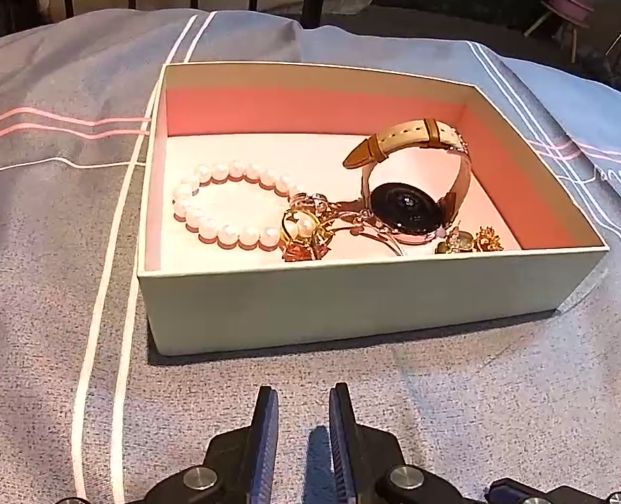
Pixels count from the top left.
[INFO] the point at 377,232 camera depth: 21.3 cm
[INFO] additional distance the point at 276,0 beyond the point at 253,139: 86.0 cm
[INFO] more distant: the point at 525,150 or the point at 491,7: the point at 491,7
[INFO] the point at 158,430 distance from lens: 12.6 cm
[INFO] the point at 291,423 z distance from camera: 13.8 cm
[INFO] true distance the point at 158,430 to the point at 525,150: 22.6 cm
